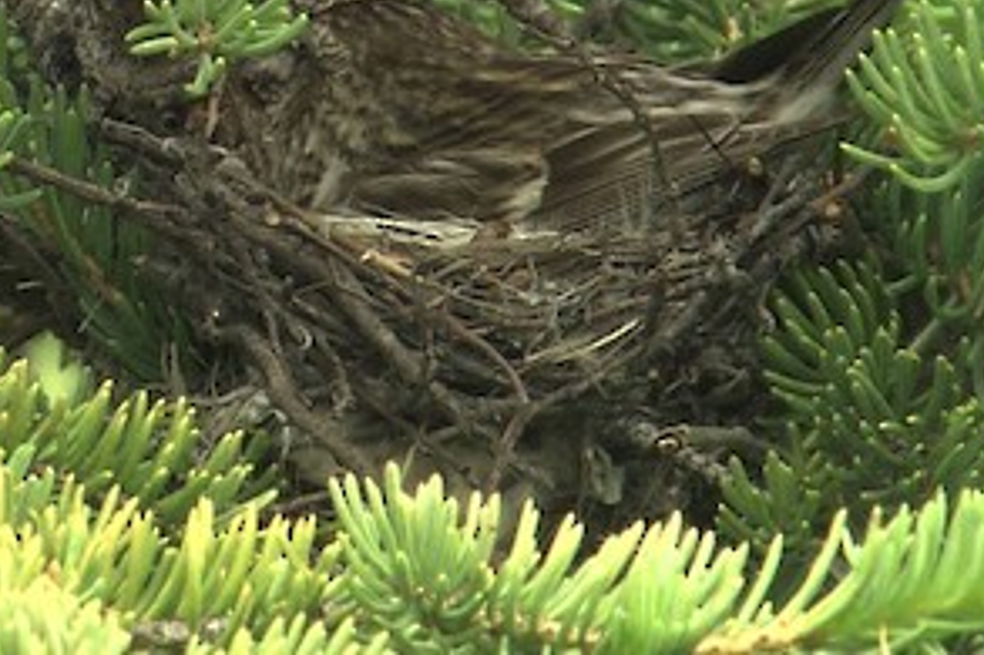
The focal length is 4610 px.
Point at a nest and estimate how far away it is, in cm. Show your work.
Position in the image: (495, 334)
Edge pixels: (152, 273), (757, 367)
Apparent size = √((757 - 152)² + (367 - 273)²) = 612 px
True size ≈ 10.0 cm
Depth = focal length × true size / apparent size = 4610 × 10.0 / 612 = 75.3 cm
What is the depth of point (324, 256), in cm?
73.8
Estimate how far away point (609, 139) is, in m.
0.871
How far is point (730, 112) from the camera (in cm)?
81.8
